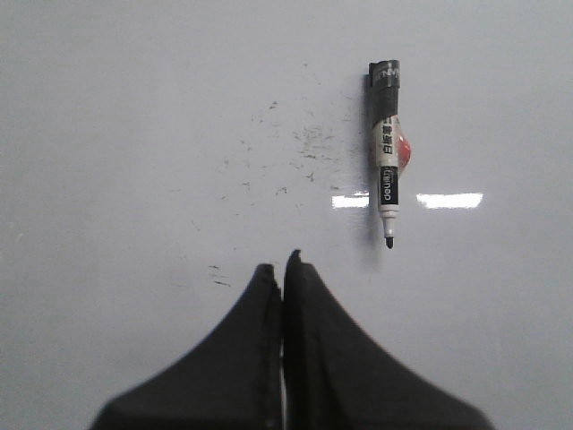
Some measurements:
Input: How far away from the viewer does the spot at pixel (179, 201) sit?
Output: around 0.355 m
Input: Tell me the distance between the spot at pixel (366, 30) and the spot at pixel (179, 201).
Output: around 0.205 m
Input: Tell me the distance from the viewpoint to the spot at pixel (357, 96).
Output: around 0.352 m
Input: Need depth of the spot at pixel (366, 30) from the camera.
Output: around 0.356 m
Input: Which sits closer to the camera, the spot at pixel (141, 217) or the spot at pixel (306, 374), in this frame?
Output: the spot at pixel (306, 374)
Input: Tell me if the spot at pixel (85, 155) is beyond 0.2 m from the camera. Write 1 for yes and 0 for no.
Output: 1
Input: From where this photo was taken, how far away is the spot at pixel (189, 199)?
Output: around 0.353 m
